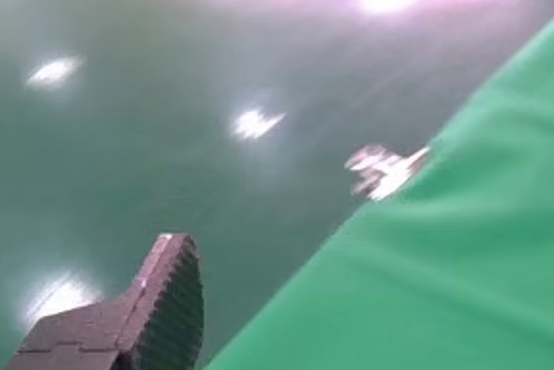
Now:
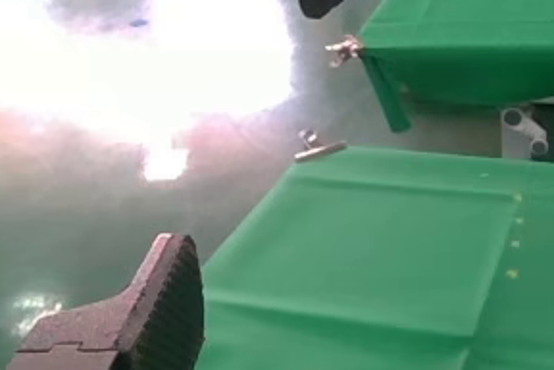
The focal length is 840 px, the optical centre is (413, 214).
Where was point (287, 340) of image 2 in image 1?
out of view
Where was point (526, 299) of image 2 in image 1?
out of view
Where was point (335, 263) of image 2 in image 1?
out of view
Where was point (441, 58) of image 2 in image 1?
out of view
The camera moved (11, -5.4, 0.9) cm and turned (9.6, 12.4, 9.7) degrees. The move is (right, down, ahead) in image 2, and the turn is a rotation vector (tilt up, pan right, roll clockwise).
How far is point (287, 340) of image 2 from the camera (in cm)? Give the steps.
Same point in image 1: out of view, so can't triangulate
Depth by eye ≈ 82.4 cm
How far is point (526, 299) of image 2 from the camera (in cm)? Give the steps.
Same point in image 1: out of view, so can't triangulate
Depth by eye ≈ 86.7 cm
